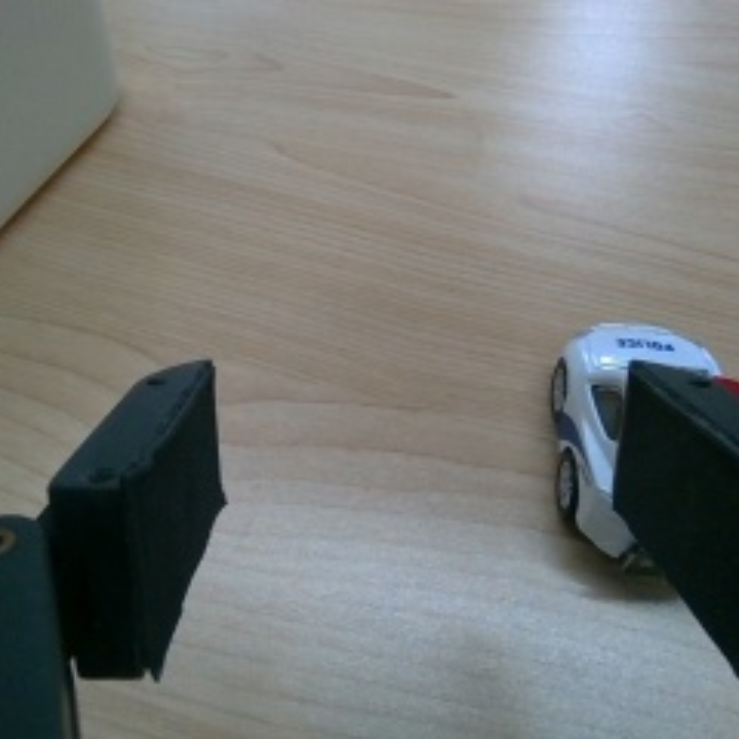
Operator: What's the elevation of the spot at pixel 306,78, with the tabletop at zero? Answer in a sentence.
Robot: Its height is 0.0 cm.
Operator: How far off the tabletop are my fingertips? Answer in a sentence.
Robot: The tips are 5.9 cm up.
